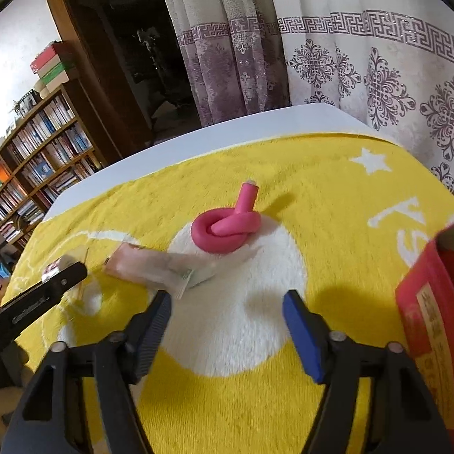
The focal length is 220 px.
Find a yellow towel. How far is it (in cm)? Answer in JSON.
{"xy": [353, 209], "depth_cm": 17.8}
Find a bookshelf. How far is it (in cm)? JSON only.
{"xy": [60, 142], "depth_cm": 102.8}
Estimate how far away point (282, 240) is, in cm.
17.9
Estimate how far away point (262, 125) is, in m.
0.357
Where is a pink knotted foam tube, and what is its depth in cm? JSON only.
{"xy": [220, 231], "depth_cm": 17.7}
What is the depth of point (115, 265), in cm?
20.6
